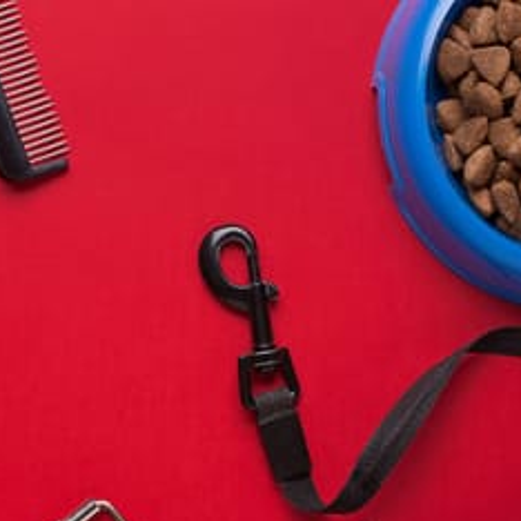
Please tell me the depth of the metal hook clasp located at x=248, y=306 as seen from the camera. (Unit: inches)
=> It's 32.9 inches away.
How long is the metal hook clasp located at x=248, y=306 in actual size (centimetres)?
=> Estimated 7.9 centimetres.
